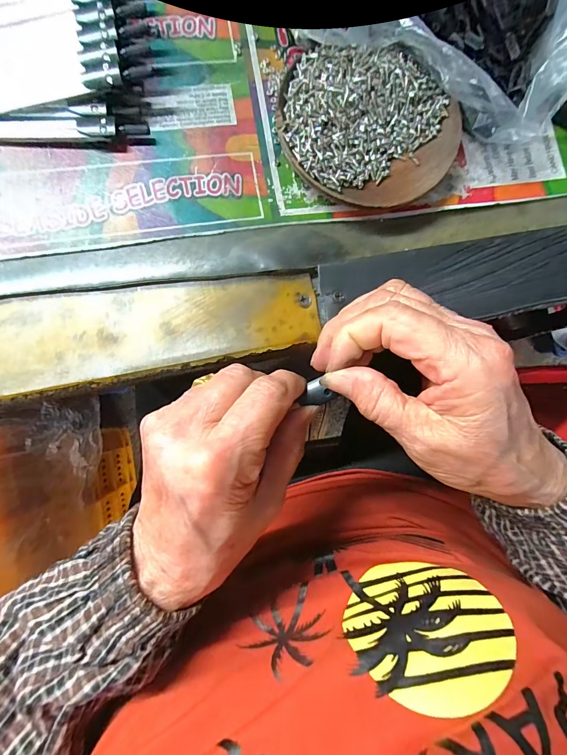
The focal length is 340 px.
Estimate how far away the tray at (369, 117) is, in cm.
21.4
